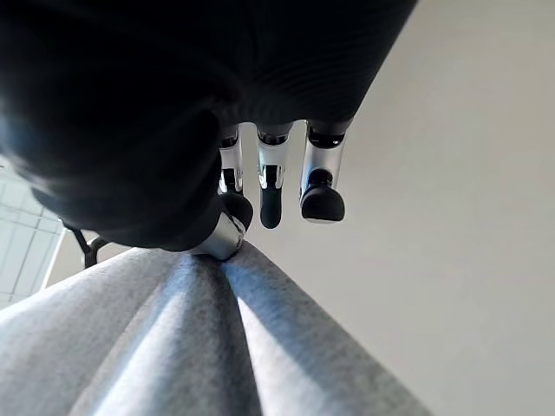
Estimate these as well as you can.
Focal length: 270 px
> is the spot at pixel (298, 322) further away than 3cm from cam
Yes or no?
Yes
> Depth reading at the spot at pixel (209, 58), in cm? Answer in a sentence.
From the lens, the spot at pixel (209, 58) is about 5.3cm away.
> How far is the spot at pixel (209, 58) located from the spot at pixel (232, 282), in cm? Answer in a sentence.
From the spot at pixel (209, 58) to the spot at pixel (232, 282) it is 6.5cm.
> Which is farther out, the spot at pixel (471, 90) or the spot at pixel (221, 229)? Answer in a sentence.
Comparing the spot at pixel (471, 90) with the spot at pixel (221, 229), the object at greater depth is the spot at pixel (471, 90).
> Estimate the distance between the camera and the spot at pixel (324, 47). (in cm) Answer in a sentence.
The spot at pixel (324, 47) sits 6.1cm from the camera.
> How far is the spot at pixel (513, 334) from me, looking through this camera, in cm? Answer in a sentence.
The camera's distance to the spot at pixel (513, 334) comes out to 36.5cm.
